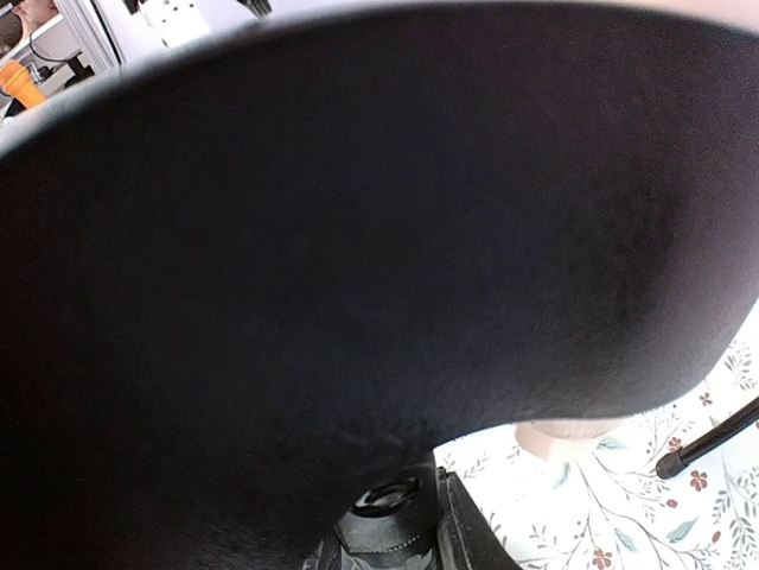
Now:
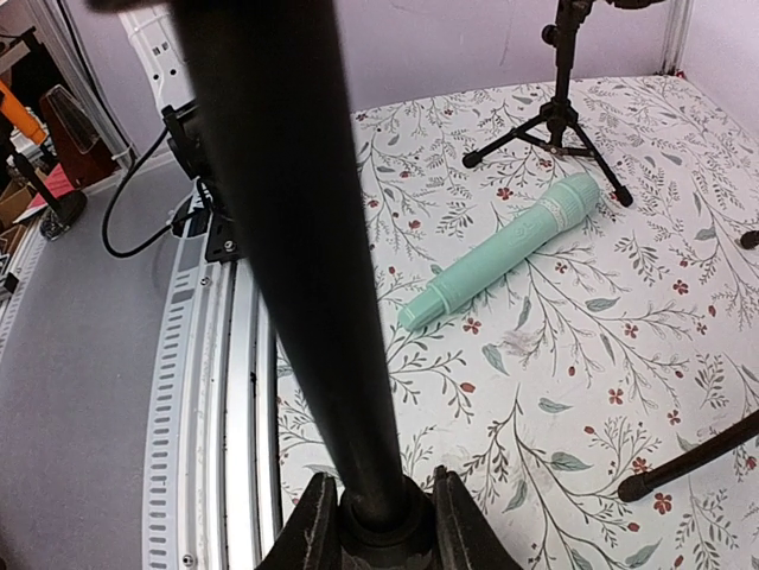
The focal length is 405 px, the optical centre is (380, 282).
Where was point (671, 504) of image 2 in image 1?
[707, 481]
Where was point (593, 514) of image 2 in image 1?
[633, 492]
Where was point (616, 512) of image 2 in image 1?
[654, 489]
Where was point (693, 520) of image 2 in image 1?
[728, 497]
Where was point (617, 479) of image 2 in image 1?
[654, 457]
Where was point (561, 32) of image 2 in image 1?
moved
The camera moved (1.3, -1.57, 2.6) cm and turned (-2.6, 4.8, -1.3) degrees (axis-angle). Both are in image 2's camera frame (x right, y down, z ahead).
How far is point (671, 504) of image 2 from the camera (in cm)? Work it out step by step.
Same point in image 1: (707, 481)
Lens distortion: too large to triangulate
Estimated depth ≈ 21.0 cm
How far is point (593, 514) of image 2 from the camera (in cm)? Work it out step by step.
Same point in image 1: (633, 492)
Lens distortion: too large to triangulate
Estimated depth ≈ 22.3 cm
